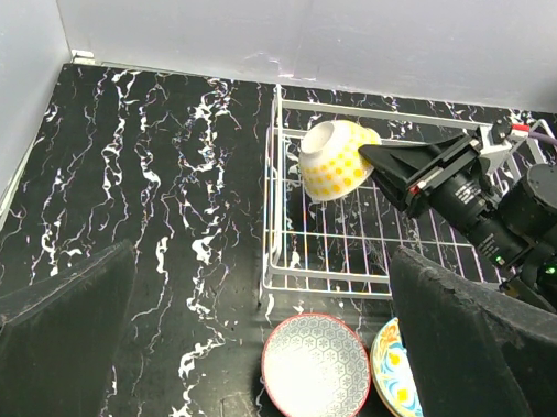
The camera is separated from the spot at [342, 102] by 78.9 centimeters.
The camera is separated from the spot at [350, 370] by 47.9 centimeters.
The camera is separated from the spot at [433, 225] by 66.4 centimeters.
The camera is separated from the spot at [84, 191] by 58.8 centimeters.
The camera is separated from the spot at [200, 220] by 59.6 centimeters.
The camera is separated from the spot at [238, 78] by 77.2 centimeters.
